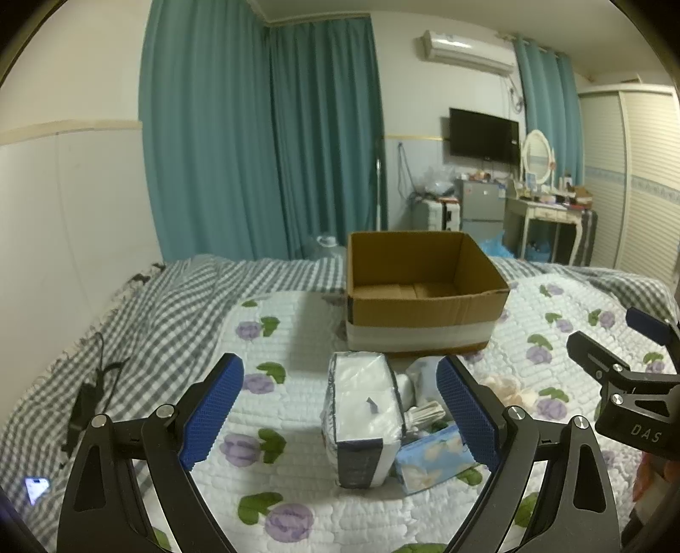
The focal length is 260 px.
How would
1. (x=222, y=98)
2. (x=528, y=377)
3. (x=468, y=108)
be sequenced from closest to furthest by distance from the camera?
(x=528, y=377)
(x=222, y=98)
(x=468, y=108)

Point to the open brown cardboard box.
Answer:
[425,294]

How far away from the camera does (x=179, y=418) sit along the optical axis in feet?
0.21

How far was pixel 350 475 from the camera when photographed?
0.16 meters

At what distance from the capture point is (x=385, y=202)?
214.3 centimetres

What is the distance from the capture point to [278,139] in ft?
6.27

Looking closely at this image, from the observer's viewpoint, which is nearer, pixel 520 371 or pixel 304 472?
pixel 304 472

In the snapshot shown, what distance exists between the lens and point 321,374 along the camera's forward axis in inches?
14.05

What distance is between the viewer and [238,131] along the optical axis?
129.6 cm

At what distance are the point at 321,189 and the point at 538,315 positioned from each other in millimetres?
2073

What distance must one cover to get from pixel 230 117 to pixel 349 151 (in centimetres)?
112.4

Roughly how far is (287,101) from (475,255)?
2.19 m

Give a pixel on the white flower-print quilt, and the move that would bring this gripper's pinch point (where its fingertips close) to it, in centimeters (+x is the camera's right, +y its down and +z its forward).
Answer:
(298, 502), offset (-3.5, 16.7, 5.2)

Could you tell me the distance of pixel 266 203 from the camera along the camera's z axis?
1.85 meters

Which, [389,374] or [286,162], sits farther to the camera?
[286,162]

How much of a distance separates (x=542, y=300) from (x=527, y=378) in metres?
0.23

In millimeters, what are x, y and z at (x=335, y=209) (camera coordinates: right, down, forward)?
(-2, -675, 2255)

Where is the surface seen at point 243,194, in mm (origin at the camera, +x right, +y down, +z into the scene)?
(-561, -558, 1461)

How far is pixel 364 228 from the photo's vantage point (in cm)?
230.9
